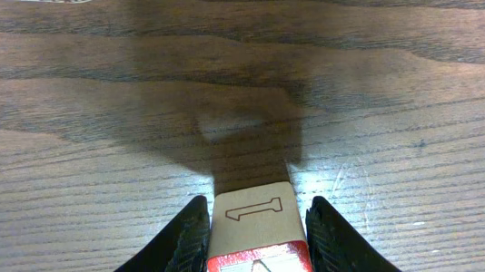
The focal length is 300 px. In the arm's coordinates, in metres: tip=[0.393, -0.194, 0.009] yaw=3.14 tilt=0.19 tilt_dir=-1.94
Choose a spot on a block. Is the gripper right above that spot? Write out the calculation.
Block: at (258, 243)
Going straight down, the gripper lands at: (252, 213)
Offset right in the image ≈ 0.001 m
Offset up in the image ≈ 0.000 m
Image right, in the arm's axes = (cos(yaw), sin(yaw)) = (cos(3.14), sin(3.14)) = (-1.000, 0.002)
Image up, in the arm's axes = (-sin(yaw), cos(yaw)) = (-0.002, -1.000)
Move = offset right × image right + offset up × image up = 0.001 × (-1.000, 0.002) + 0.000 × (-0.002, -1.000) = (-0.001, 0.000) m
Target = tip + move = (0.393, -0.194) + (-0.001, 0.000) = (0.392, -0.194) m
Length of the move = √((-0.001)² + 0.000²) = 0.001 m
Lined up (within 0.02 m)? 0.001 < 0.02, so yes
